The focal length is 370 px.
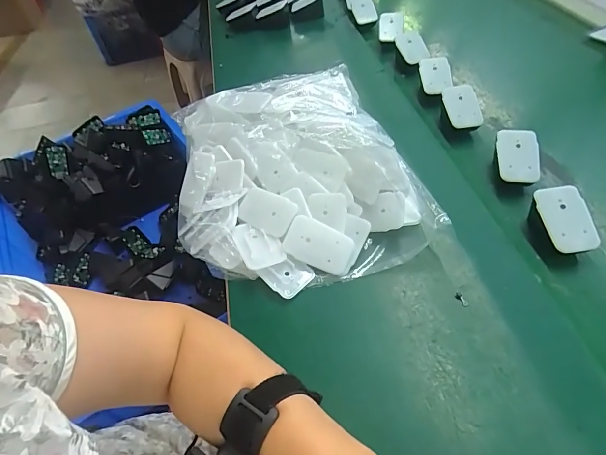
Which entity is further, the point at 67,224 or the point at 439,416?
the point at 67,224

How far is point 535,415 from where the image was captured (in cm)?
28.1

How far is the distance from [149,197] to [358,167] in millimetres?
511

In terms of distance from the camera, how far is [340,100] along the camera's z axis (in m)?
0.498

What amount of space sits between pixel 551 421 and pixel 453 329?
0.302 feet

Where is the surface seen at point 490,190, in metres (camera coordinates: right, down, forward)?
(0.222, -0.044, 0.441)

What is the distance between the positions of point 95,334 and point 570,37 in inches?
32.74

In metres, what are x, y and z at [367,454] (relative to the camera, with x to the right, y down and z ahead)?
(0.040, 0.141, 0.231)

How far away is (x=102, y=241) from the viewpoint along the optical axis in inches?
28.77

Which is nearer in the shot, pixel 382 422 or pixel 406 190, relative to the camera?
pixel 382 422

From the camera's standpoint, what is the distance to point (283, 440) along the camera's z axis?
23.4cm

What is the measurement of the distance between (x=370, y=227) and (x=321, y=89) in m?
0.218

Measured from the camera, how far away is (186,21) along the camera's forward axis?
1.079 metres

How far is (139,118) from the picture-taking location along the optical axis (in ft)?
2.524

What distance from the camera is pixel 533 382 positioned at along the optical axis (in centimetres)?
29.6

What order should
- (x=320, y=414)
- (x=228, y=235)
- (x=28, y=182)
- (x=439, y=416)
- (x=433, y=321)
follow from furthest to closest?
(x=28, y=182)
(x=228, y=235)
(x=433, y=321)
(x=439, y=416)
(x=320, y=414)

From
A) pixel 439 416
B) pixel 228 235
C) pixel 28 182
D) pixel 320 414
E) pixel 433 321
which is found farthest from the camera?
pixel 28 182

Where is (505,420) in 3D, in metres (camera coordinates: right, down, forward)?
(0.154, 0.147, 0.283)

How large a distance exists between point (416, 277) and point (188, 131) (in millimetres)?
365

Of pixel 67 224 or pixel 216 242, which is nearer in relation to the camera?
pixel 216 242

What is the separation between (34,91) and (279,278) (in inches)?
76.75

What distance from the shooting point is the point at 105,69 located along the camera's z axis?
1732mm

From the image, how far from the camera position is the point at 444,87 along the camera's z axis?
1.657 feet
